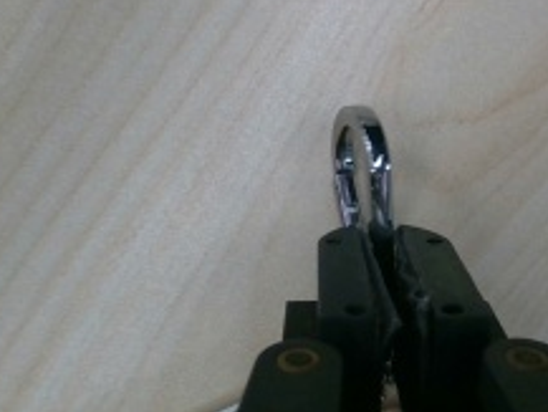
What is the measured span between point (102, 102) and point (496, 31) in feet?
0.284

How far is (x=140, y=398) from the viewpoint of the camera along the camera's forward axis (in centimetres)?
12.6

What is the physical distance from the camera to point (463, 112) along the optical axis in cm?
11.4

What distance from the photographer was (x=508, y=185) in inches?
4.42

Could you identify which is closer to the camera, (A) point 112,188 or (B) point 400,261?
(B) point 400,261

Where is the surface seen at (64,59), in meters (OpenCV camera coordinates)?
(-0.045, -0.032, 0.128)

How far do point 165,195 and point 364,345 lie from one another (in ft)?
0.216

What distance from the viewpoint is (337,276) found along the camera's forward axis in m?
0.082

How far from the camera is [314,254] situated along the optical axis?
4.69 inches

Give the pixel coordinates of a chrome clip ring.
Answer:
(364,165)

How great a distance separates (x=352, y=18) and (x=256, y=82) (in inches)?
0.96

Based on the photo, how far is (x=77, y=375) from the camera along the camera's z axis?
128 millimetres

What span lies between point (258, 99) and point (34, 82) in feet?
0.165

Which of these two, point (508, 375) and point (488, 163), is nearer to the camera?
point (508, 375)

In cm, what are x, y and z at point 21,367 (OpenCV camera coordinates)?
(-5.7, 3.7, 13.0)

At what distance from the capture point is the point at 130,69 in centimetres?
12.6

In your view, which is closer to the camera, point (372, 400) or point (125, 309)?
point (372, 400)

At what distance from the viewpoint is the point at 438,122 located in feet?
0.376
